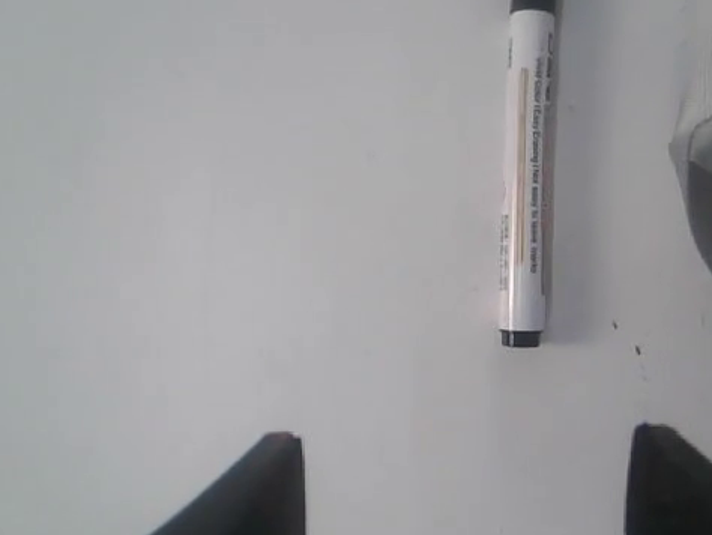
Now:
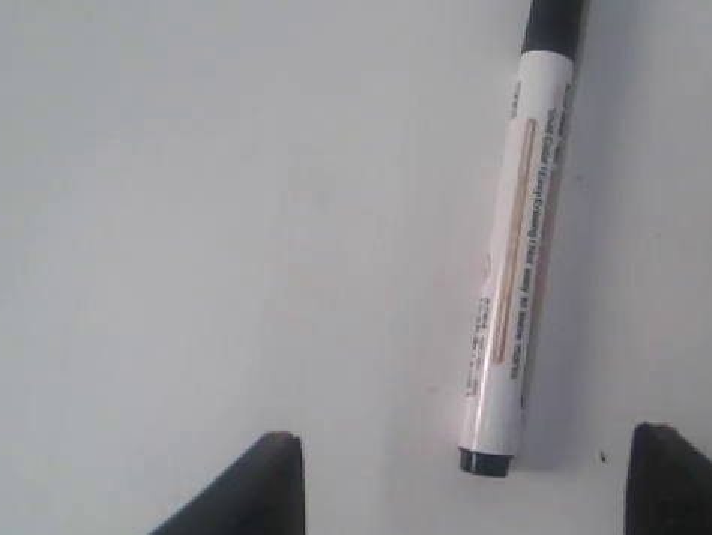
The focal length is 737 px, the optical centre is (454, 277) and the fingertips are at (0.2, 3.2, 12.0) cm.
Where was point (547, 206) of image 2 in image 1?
[545, 135]
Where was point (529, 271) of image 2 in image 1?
[536, 189]
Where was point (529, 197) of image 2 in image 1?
[528, 131]
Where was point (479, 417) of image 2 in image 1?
[512, 304]
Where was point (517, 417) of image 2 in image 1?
[541, 301]
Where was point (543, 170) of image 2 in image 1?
[537, 108]
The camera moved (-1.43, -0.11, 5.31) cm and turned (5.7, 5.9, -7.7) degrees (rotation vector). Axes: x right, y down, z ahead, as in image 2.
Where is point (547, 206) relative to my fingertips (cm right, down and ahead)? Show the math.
Same point in image 1: (545, 135)
Lens distortion: small
With the camera's turn undone = (545, 135) rotated by (-5.7, -5.9, 7.7) degrees = (481, 219)
Disparity in x = 481 - 547 = -66 px
Pixels from centre = 481 - 454 = 27 px
Depth = (focal length × move right - pixels from centre × move ahead) / disparity = (737 × (-1.43) - 27 × 5.31) / (-66) = (-1053.91 - 143.37) / (-66) = -1197.28 / (-66) = 18.1 cm
Right of the camera = (x - centre x) × depth / focal length = (547 - 454) × 18.1 / 737 = 2.3 cm
Down from the camera = (y - centre y) × depth / focal length = (206 - 277) × 18.1 / 737 = -1.7 cm
Offset = (right, down, depth) - fingertips = (2.3, -1.7, 18.1) - (0.2, 3.2, 12.0) = (2.1, -4.9, 6.1) cm
Would closing now pinch that exact spot? no
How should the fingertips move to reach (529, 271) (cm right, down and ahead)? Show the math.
Same point in image 1: (536, 189)
Lens distortion: small
With the camera's turn undone = (536, 189) rotated by (-5.7, -5.9, 7.7) degrees = (466, 269)
Disparity in x = 466 - 529 = -63 px
Pixels from centre = 466 - 454 = 12 px
Depth = (focal length × move right - pixels from centre × move ahead) / disparity = (737 × (-1.43) - 12 × 5.31) / (-63) = (-1053.91 - 63.72) / (-63) = -1117.63 / (-63) = 17.7 cm
Right of the camera = (x - centre x) × depth / focal length = (529 - 454) × 17.7 / 737 = 1.8 cm
Down from the camera = (y - centre y) × depth / focal length = (271 - 277) × 17.7 / 737 = -0.1 cm
Offset = (right, down, depth) - fingertips = (1.8, -0.1, 17.7) - (0.2, 3.2, 12.0) = (1.6, -3.3, 5.7) cm
Would closing now pinch that exact spot? no
